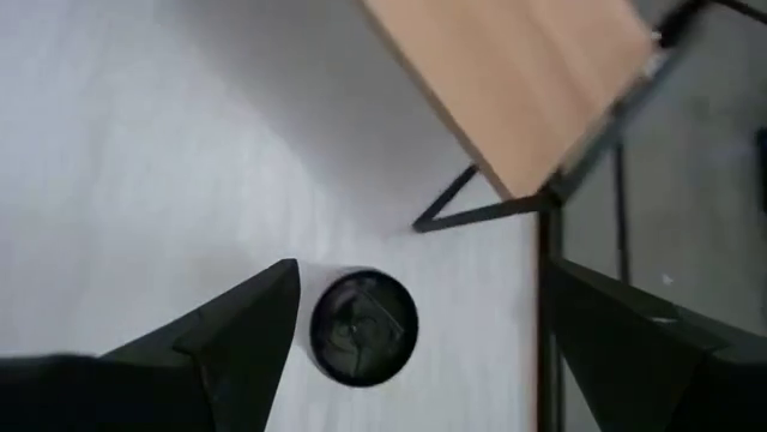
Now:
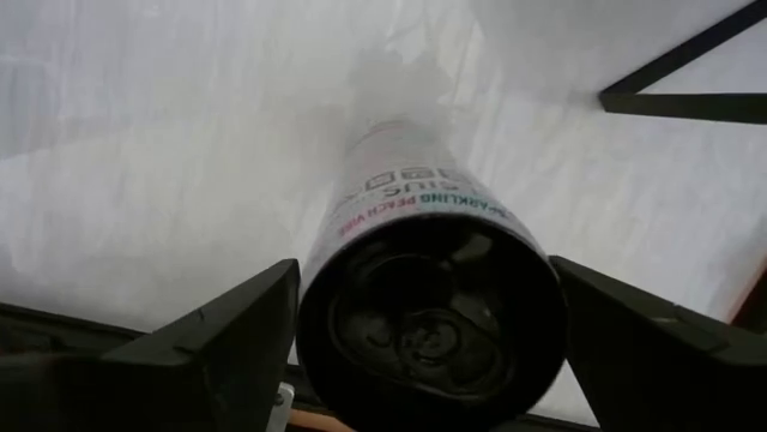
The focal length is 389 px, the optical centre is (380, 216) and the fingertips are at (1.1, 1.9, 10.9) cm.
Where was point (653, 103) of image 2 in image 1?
[444, 220]
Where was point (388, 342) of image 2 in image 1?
[348, 334]
